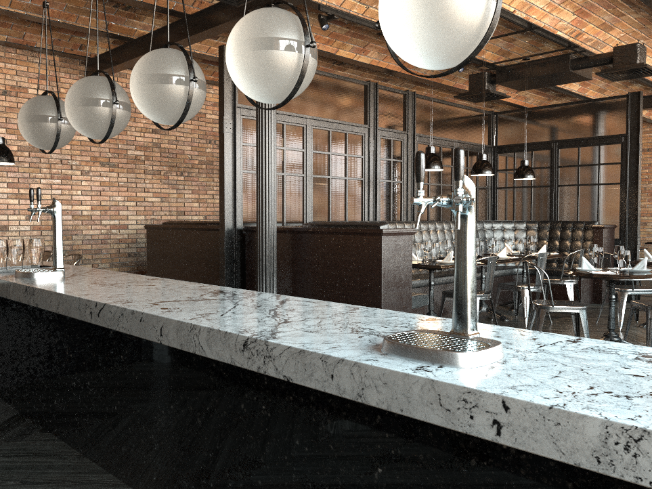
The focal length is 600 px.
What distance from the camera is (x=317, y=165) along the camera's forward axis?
24.5ft

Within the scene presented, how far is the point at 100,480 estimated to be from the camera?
113 inches

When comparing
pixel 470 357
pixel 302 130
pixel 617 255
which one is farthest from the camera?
pixel 302 130

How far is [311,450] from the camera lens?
190cm

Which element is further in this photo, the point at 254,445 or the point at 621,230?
the point at 621,230

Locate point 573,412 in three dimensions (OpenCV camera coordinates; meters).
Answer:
(0.45, 0.31, 1.10)

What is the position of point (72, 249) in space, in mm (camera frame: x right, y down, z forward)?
(-3671, 73, 8677)

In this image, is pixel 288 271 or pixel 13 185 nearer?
pixel 288 271

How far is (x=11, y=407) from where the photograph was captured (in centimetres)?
395

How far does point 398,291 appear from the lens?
17.6 feet

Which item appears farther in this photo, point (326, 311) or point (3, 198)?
point (3, 198)

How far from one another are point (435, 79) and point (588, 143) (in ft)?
8.51

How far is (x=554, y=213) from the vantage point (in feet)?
31.8

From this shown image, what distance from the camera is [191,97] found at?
8.56 ft

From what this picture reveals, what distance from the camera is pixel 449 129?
9.50 m

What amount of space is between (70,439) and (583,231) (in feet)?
25.8

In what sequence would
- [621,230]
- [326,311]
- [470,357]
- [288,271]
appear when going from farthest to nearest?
[621,230], [288,271], [326,311], [470,357]

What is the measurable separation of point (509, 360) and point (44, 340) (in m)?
2.92

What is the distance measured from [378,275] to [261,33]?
11.1 feet

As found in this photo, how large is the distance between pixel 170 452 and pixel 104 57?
7123mm

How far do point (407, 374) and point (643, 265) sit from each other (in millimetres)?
5037

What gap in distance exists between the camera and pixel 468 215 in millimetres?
1599

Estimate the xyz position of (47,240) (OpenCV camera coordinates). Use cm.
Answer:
(-391, -6, 842)
